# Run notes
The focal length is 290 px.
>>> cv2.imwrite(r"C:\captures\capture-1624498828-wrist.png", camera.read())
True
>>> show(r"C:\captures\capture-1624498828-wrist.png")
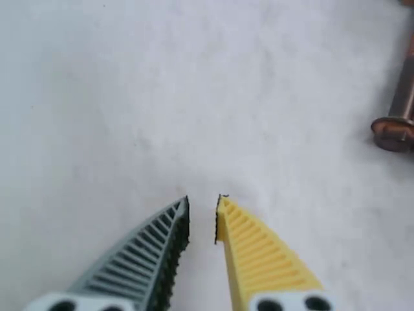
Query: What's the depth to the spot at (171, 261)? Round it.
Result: The spot at (171, 261) appears at a camera distance of 10 cm.
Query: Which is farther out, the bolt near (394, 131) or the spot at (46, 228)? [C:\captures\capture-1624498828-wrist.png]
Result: Of the bolt near (394, 131) and the spot at (46, 228), the one with the larger depth is the spot at (46, 228).
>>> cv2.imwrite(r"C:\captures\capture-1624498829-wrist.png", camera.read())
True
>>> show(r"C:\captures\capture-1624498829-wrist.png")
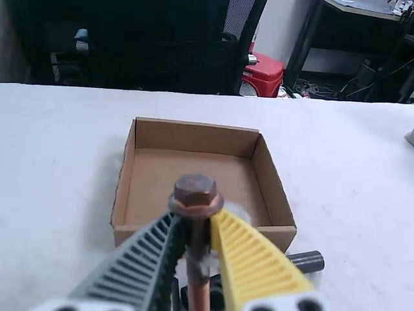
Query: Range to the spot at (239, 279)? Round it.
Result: Measured from the camera, the spot at (239, 279) is 8 cm away.
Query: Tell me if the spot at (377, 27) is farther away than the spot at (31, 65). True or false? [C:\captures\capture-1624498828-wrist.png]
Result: False.
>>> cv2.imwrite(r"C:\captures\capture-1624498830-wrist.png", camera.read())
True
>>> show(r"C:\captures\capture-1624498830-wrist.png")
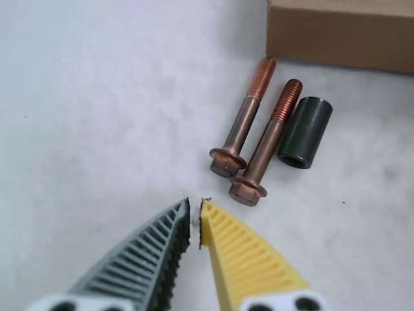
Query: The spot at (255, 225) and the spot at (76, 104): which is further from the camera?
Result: Between the spot at (255, 225) and the spot at (76, 104), the more distant from the lens is the spot at (76, 104).
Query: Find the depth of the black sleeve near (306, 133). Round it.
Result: In camera coordinates, the black sleeve near (306, 133) has a depth of 14 cm.
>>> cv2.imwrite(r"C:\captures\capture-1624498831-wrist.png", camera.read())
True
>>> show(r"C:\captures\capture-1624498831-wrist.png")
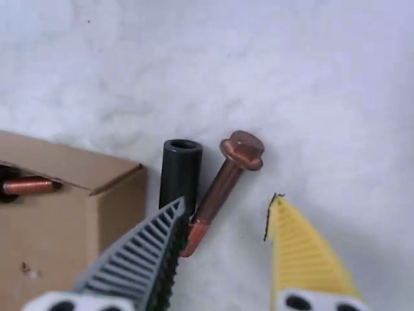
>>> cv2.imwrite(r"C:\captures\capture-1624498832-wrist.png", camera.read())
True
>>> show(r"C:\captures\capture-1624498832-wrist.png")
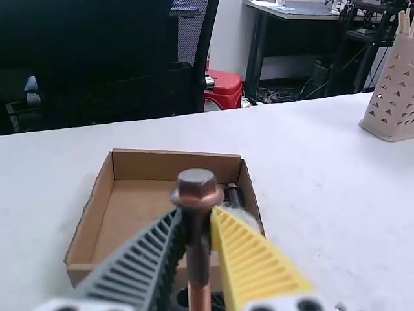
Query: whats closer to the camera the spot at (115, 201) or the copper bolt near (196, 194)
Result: For the spot at (115, 201) versus the copper bolt near (196, 194), closer to the camera is the copper bolt near (196, 194).
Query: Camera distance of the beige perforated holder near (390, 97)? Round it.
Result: The depth of the beige perforated holder near (390, 97) is 43 cm.
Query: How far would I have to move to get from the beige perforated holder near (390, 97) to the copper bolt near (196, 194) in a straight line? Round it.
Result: A string stretched from the beige perforated holder near (390, 97) to the copper bolt near (196, 194) would measure 43 cm.
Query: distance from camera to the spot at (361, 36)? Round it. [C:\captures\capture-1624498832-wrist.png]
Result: The spot at (361, 36) sits 150 cm from the camera.
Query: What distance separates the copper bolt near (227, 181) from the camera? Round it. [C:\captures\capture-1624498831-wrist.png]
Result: The distance from the camera to the copper bolt near (227, 181) is 15 cm.
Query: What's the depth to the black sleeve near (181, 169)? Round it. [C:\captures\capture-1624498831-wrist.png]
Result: The estimated depth of the black sleeve near (181, 169) from the camera is 15 cm.
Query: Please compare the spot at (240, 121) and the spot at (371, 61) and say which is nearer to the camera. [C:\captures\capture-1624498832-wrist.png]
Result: Measured from the camera, the closer of the spot at (240, 121) and the spot at (371, 61) is the spot at (240, 121).
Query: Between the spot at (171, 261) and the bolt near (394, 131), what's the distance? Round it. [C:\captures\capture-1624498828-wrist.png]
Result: The vector from the spot at (171, 261) to the bolt near (394, 131) has a length of 11 cm.
